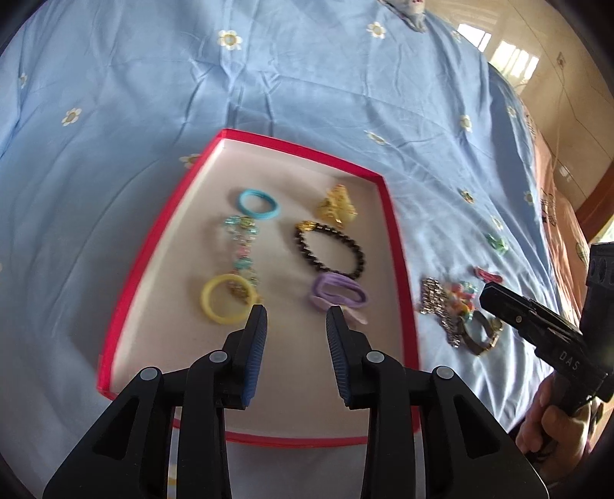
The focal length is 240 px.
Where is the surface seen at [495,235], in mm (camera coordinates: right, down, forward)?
(367, -31, 320)

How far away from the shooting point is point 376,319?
0.190m

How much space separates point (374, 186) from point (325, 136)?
112 millimetres

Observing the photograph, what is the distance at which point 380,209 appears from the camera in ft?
0.879

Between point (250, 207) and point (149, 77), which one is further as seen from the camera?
point (149, 77)

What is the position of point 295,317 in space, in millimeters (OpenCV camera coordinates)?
(0, 49, 175)

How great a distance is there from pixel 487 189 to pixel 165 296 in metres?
0.732

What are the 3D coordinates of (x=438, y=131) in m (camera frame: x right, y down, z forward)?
(0.338, -0.289, 0.434)

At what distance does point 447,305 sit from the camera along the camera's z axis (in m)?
0.225

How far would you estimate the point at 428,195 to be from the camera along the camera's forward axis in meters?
0.314

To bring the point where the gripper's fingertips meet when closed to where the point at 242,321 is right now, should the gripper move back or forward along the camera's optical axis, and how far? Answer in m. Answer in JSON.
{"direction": "forward", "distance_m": 0.030}

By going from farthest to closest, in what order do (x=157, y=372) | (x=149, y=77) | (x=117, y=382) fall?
1. (x=149, y=77)
2. (x=117, y=382)
3. (x=157, y=372)

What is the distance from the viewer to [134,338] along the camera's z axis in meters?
0.128

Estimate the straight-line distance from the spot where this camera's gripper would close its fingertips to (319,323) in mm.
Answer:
53

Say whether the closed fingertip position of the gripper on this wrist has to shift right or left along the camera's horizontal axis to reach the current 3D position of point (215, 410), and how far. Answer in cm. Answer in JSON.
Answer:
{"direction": "left", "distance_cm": 2.3}

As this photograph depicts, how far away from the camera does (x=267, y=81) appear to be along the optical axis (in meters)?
0.341

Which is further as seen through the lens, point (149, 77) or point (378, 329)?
point (149, 77)

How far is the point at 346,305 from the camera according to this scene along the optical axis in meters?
0.179

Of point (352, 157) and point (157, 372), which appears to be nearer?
point (157, 372)

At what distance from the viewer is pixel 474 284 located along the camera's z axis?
254mm

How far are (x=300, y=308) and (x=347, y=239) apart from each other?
0.089m

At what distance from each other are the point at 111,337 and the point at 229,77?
0.414 m

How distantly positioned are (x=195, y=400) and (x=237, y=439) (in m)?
0.074

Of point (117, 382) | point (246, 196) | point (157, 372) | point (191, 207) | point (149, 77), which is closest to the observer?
point (157, 372)

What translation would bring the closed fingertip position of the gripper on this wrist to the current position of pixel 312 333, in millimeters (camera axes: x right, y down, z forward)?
(13, 26, 40)

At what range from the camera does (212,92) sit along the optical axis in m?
0.317

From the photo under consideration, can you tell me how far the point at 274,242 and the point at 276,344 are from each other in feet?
0.294
